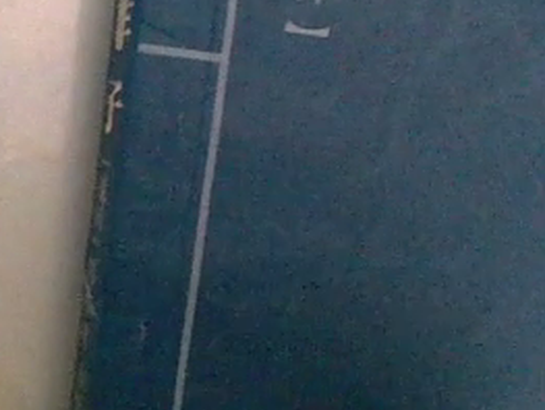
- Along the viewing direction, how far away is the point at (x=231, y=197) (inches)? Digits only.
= 3.3
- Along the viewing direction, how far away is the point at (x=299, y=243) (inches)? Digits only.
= 3.4
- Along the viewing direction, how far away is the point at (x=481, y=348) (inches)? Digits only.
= 3.8
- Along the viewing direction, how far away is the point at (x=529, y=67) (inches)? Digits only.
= 3.6
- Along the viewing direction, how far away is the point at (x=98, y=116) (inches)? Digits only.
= 3.4
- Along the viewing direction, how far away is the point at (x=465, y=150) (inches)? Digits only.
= 3.6
